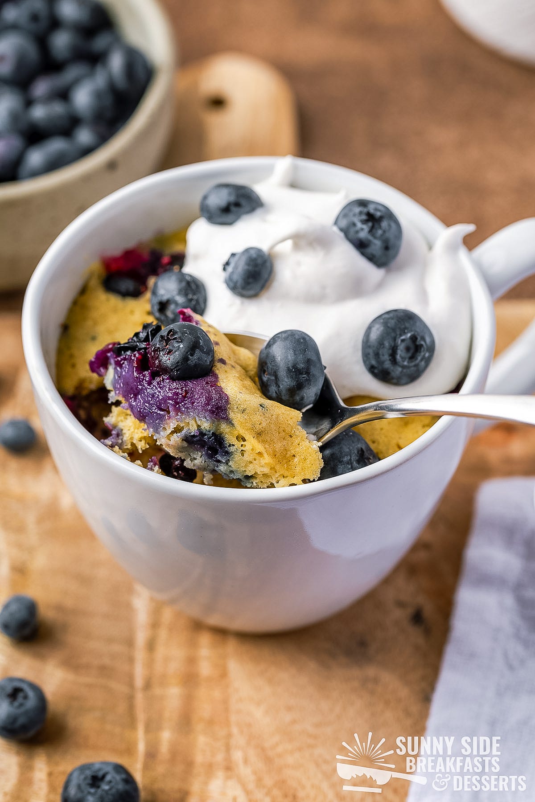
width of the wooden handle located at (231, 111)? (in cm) roughly 3.7cm
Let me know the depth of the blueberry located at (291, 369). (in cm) roughly 21.8cm
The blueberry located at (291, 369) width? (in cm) roughly 1.4cm
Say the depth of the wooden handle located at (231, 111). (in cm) roughly 38.6cm
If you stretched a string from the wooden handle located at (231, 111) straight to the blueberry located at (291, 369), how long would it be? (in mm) roughly 190mm
